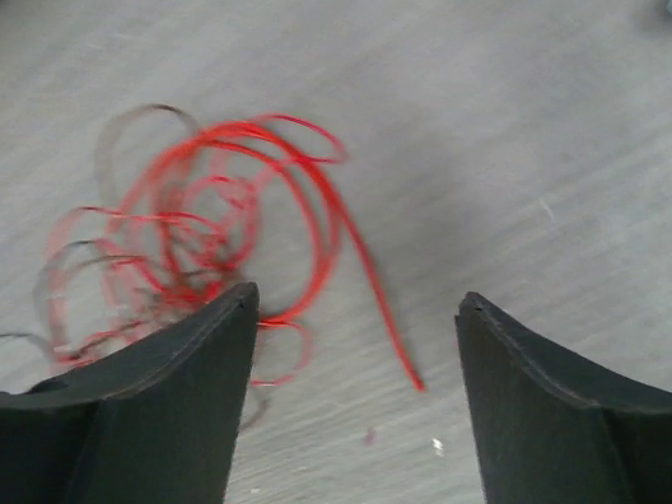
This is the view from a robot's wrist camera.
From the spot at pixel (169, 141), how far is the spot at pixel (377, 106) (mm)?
approx 118mm
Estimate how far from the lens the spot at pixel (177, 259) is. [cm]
Somewhere near 28.2cm.
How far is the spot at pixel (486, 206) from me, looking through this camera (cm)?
Close to 22.1cm.
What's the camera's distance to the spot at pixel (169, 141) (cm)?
27.7cm from the camera.
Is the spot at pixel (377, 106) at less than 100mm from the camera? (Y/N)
N
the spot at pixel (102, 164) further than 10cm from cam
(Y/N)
Y
